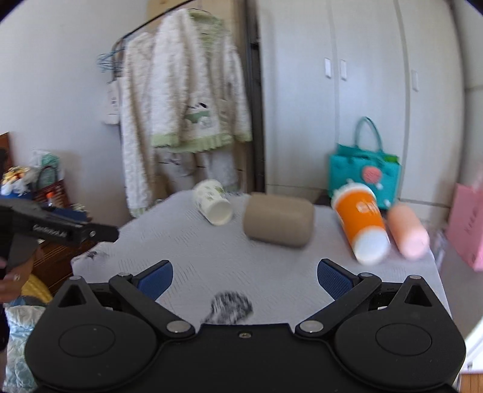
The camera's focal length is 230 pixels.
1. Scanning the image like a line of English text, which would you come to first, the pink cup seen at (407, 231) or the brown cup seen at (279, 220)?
the brown cup
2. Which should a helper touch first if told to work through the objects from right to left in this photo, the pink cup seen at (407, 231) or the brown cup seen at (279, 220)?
the pink cup
